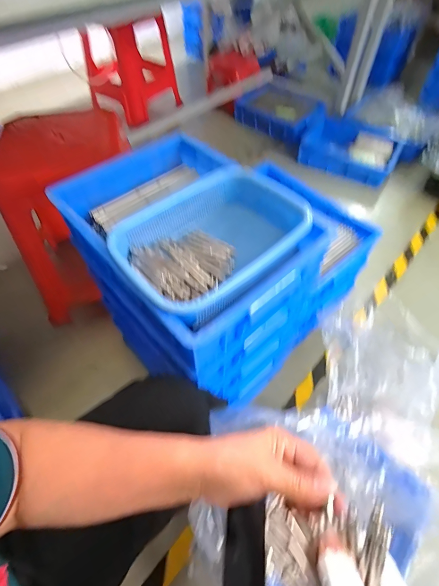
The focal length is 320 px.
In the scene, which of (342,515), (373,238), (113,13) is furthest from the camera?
(373,238)

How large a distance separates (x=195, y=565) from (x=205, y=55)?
101.96 inches

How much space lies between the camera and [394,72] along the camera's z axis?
75.31 inches

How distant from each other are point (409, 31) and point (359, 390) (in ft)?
6.924

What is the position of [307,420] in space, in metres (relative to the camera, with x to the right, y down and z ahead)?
(0.145, 0.211, 0.523)

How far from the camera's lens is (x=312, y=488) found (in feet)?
0.853

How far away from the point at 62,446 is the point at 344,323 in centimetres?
72.8

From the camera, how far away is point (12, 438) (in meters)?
0.312

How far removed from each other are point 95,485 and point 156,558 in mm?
504

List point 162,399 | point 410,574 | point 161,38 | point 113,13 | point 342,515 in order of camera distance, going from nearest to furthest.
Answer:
1. point 342,515
2. point 162,399
3. point 410,574
4. point 113,13
5. point 161,38

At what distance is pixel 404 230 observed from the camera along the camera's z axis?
4.120 feet

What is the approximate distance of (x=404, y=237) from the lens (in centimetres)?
123.6

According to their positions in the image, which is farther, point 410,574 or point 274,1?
point 274,1

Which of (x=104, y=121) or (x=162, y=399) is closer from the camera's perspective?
(x=162, y=399)

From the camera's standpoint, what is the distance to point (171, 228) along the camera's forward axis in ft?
1.821

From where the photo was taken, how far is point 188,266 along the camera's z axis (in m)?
0.492

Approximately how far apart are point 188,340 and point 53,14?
53.5cm

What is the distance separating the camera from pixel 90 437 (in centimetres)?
31.4

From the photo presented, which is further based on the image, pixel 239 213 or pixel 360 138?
pixel 360 138

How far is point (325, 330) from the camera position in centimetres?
86.4

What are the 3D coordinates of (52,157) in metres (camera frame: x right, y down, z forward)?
(-0.425, -0.344, 0.803)

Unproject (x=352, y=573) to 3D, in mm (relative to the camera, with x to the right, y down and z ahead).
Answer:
(97, 203, 229)

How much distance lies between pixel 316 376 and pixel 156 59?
1853mm
